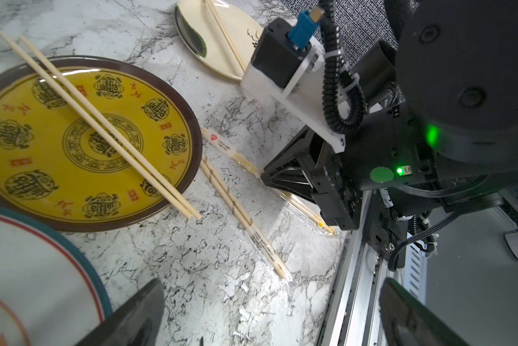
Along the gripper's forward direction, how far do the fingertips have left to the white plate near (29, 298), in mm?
12 millimetres.
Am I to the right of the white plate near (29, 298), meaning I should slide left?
Yes.
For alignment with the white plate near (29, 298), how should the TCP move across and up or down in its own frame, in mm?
129 millimetres left, 24 millimetres down.
